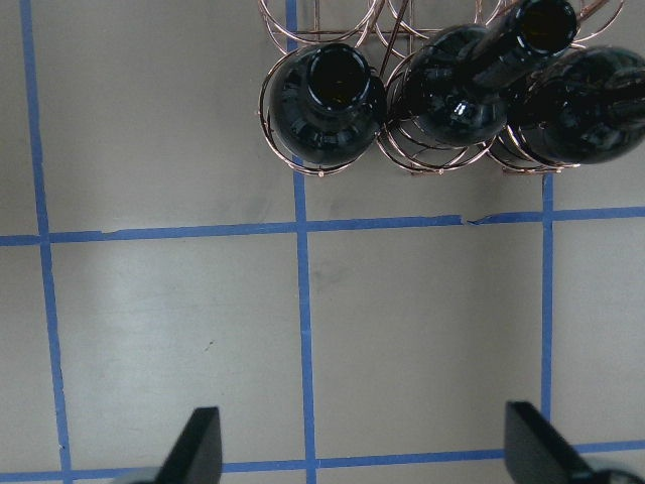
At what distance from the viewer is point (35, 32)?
424 mm

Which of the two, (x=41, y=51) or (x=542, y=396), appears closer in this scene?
(x=41, y=51)

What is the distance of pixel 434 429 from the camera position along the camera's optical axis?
466 millimetres

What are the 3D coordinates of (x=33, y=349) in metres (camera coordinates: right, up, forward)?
(-0.287, -0.108, 0.452)

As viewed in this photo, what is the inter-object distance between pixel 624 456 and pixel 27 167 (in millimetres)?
653

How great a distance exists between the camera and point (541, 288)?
455 millimetres

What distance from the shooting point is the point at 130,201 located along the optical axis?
44.0 centimetres

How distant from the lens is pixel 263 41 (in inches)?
16.86

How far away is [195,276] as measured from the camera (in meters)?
0.448

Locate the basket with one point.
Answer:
[303,166]

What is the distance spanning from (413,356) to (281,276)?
0.152 metres

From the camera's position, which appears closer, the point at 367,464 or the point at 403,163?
the point at 403,163

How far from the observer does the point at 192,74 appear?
0.430 metres

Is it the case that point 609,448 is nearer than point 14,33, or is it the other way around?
point 14,33

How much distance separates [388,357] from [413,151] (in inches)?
7.88

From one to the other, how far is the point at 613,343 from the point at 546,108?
0.290 m

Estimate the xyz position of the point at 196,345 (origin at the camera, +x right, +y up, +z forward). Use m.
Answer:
(-0.129, -0.104, 0.455)

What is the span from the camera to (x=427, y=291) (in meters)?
0.453
